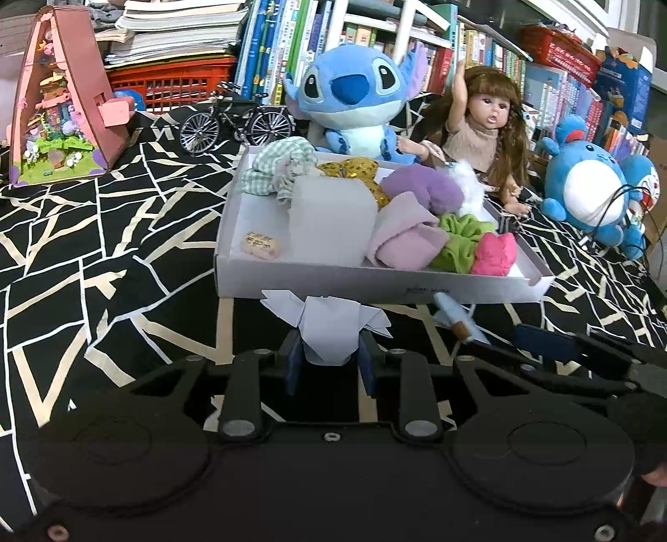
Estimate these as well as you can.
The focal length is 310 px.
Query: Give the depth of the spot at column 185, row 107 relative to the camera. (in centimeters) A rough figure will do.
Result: 38 centimeters from the camera.
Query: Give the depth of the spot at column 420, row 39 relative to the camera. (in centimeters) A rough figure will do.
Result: 43 centimeters from the camera.
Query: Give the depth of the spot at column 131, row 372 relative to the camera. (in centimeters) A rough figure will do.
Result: 14 centimeters from the camera.
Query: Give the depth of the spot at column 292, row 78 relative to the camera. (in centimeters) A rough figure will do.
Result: 44 centimeters from the camera.
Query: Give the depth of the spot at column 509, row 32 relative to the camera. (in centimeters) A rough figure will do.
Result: 58 centimeters from the camera.
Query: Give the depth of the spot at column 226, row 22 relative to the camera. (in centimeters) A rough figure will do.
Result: 33 centimeters from the camera.
